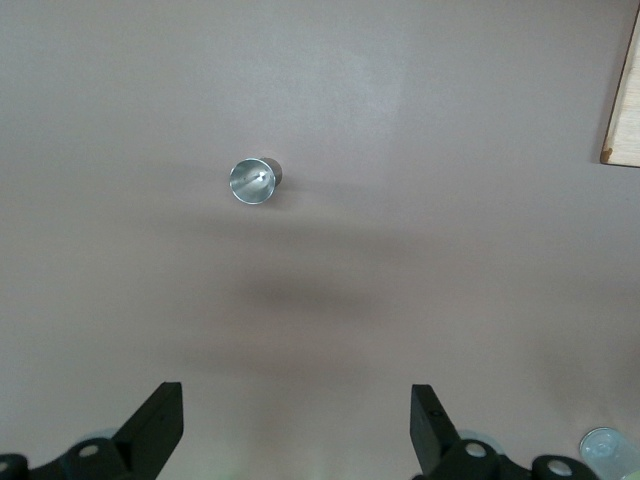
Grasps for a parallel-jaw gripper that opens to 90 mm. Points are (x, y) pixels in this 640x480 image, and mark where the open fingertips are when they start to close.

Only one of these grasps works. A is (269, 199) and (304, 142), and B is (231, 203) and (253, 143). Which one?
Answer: B

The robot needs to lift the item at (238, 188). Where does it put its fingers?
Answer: [[242, 151], [271, 206]]

